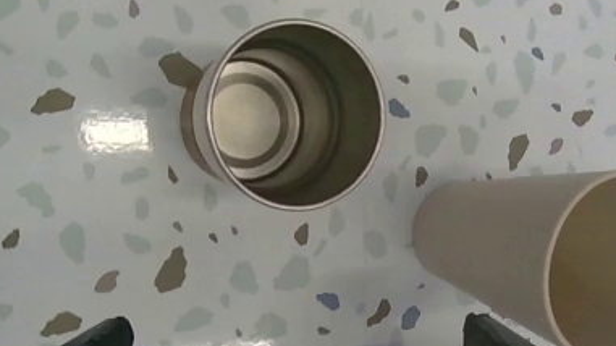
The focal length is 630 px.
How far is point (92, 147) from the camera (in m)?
0.304
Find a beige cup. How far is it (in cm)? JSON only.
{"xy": [576, 256], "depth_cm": 33.9}
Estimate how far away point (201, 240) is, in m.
0.331
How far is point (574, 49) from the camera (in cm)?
41.7
